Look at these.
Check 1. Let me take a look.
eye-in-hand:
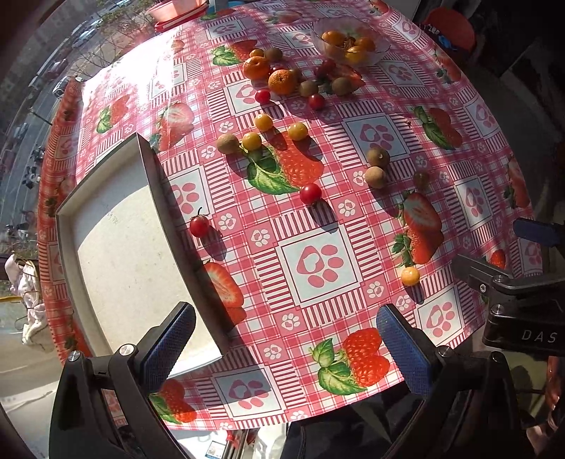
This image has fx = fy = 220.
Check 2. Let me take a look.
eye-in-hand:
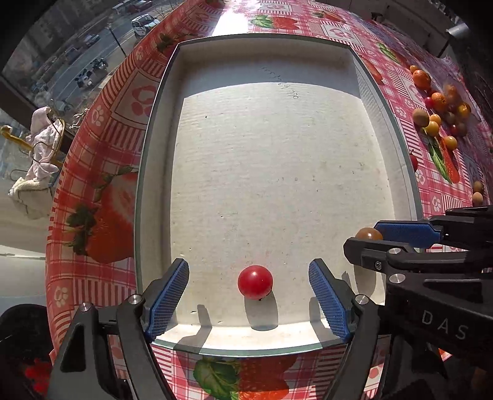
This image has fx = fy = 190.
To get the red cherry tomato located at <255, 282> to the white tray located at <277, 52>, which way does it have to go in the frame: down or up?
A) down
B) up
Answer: B
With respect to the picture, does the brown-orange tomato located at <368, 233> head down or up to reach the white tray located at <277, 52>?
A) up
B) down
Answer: A
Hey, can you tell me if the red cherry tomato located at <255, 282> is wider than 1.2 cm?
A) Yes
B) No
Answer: A
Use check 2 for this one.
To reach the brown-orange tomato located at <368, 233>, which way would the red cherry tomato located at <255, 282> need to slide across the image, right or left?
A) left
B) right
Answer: B
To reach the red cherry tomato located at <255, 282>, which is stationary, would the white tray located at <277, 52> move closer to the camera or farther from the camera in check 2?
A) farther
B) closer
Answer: B
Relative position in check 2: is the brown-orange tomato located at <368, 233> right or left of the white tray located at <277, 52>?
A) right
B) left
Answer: A
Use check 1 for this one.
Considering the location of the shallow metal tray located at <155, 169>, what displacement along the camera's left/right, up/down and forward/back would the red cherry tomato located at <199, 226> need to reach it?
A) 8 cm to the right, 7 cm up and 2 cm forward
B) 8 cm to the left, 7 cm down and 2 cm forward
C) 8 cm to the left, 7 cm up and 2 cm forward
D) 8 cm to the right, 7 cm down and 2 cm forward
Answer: C
